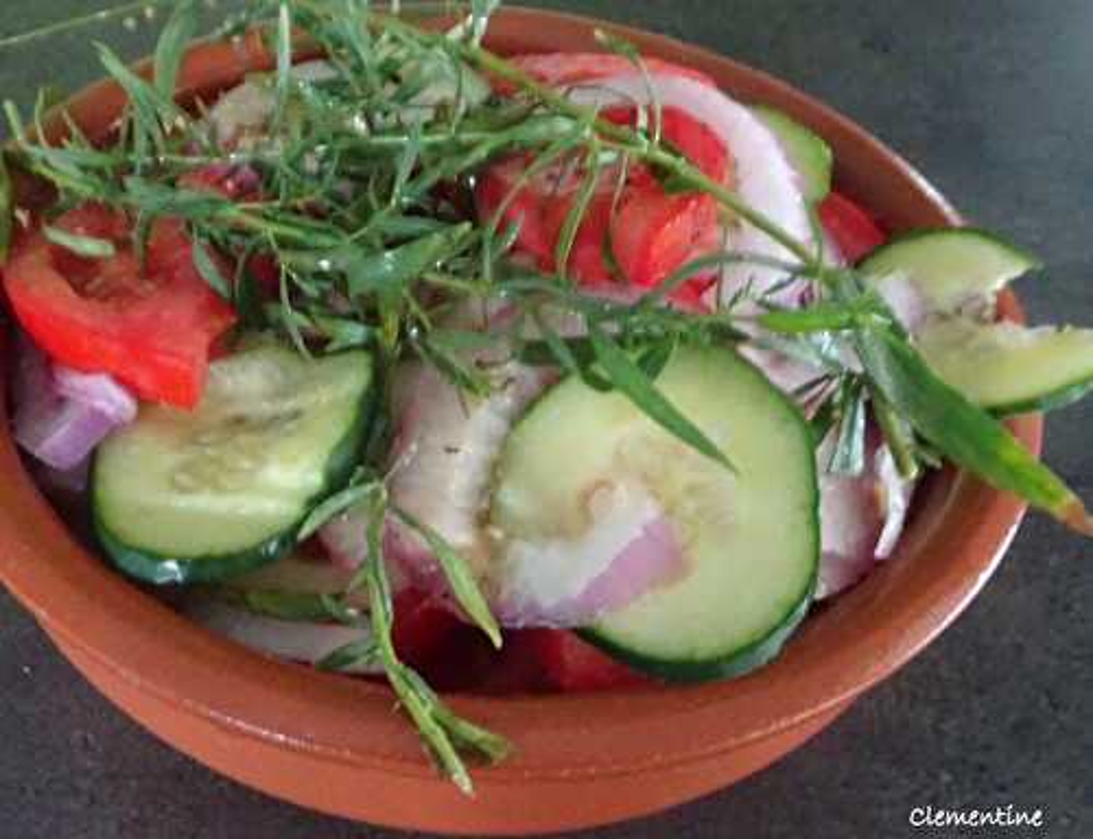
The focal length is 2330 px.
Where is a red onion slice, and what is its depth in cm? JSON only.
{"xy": [64, 409], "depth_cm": 33.5}
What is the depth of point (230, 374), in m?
0.334
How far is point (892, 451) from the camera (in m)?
0.331
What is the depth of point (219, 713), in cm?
30.8
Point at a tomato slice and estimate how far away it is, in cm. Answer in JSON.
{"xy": [632, 219], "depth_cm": 33.2}
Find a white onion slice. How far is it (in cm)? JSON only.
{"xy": [748, 158], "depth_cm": 36.0}
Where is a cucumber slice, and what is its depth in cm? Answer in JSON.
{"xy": [700, 510], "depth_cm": 32.1}
